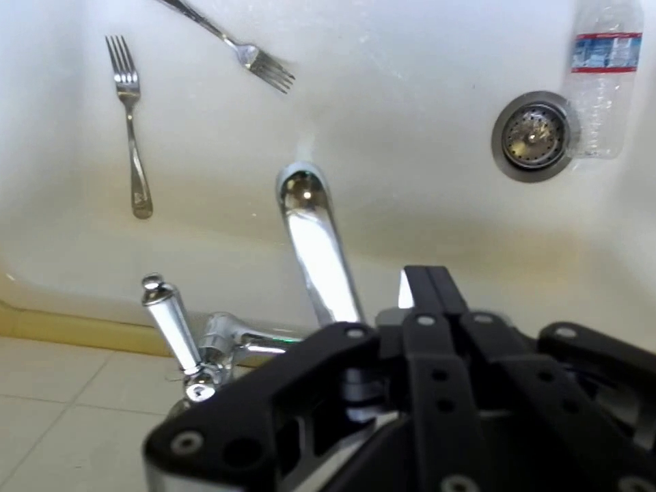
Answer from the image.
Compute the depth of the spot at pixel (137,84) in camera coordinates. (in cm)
58.7 cm.

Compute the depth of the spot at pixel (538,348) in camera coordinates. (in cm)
12.1 cm.

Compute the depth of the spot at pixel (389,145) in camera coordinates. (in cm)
61.7 cm.

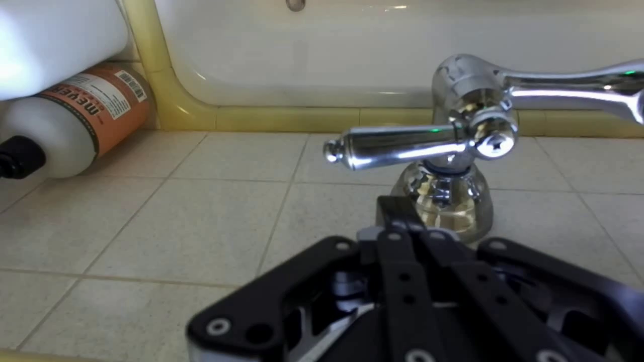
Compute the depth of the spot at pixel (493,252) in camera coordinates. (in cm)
11.6 cm.

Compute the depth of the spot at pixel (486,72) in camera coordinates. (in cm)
19.2 cm.

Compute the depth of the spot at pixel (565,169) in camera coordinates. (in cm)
30.3 cm.

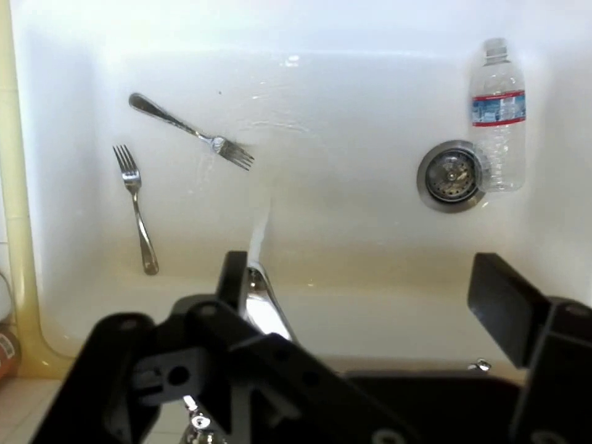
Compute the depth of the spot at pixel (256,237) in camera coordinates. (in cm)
71.6 cm.

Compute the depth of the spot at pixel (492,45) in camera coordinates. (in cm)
63.5 cm.

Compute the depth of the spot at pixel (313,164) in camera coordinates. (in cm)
69.4 cm.

